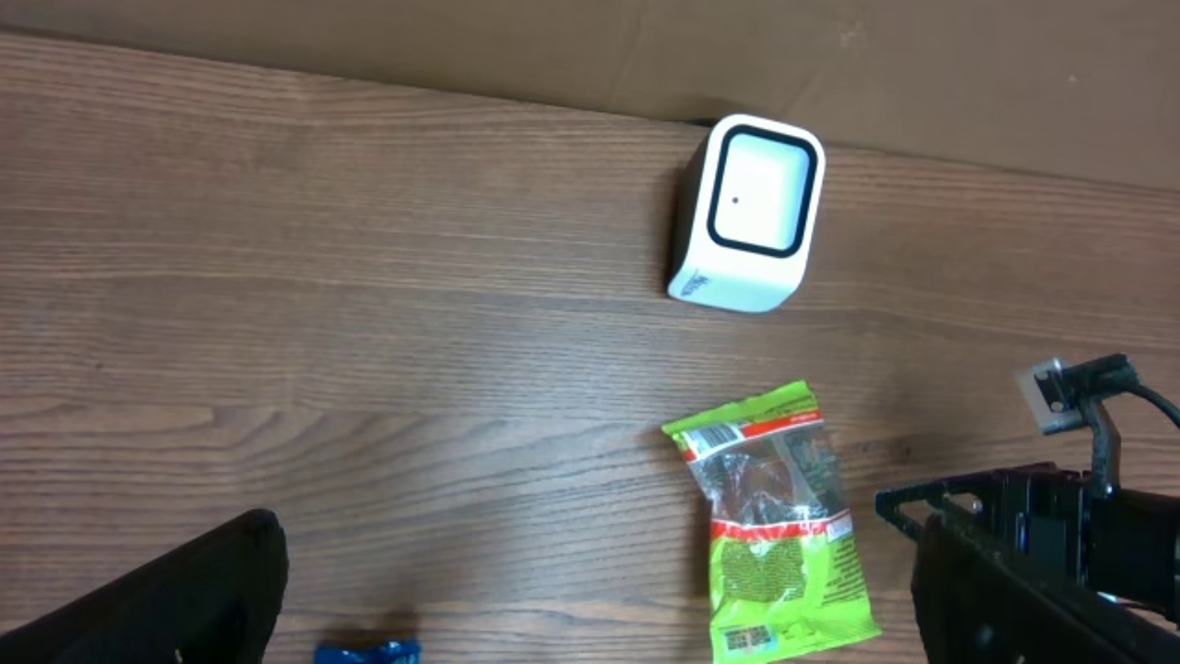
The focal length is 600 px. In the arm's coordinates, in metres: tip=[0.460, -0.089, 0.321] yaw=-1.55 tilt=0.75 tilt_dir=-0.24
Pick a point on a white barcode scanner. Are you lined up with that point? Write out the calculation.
White barcode scanner: pixel (751, 181)
Where the gripper would land if lowered straight down: (475, 508)
Offset right in the picture ≈ 0.173 m
Offset up in the picture ≈ 0.219 m
Picture right, in the arm's axes = (cos(yaw), sin(yaw)) = (cos(-1.55), sin(-1.55)) = (0.021, -1.000)
Picture up, in the arm's axes = (-sin(yaw), cos(yaw)) = (1.000, 0.021)
Move = offset right * picture right + offset up * picture up = 0.173 * (0.021, -1.000) + 0.219 * (1.000, 0.021) = (0.223, -0.168) m
Target = tip + move = (0.460, -0.089) + (0.223, -0.168) = (0.683, -0.257) m
Distance to move = sqrt(0.223^2 + (-0.168)^2) = 0.279 m
Lined up (within 0.02 m)? 0.279 >= 0.02, so no
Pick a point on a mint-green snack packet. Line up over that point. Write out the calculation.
Mint-green snack packet: pixel (788, 592)
Where the gripper would land if lowered straight down: (475, 508)
Offset right in the picture ≈ 0.199 m
Offset up in the picture ≈ -0.052 m
Picture right, in the arm's axes = (cos(yaw), sin(yaw)) = (cos(-1.55), sin(-1.55)) = (0.021, -1.000)
Picture up, in the arm's axes = (-sin(yaw), cos(yaw)) = (1.000, 0.021)
Move = offset right * picture right + offset up * picture up = 0.199 * (0.021, -1.000) + (-0.052) * (1.000, 0.021) = (-0.048, -0.200) m
Target = tip + move = (0.460, -0.089) + (-0.048, -0.200) = (0.412, -0.289) m
Distance to move = sqrt((-0.048)^2 + (-0.200)^2) = 0.206 m
Already lined up (within 0.02 m)? 0.206 >= 0.02, so no
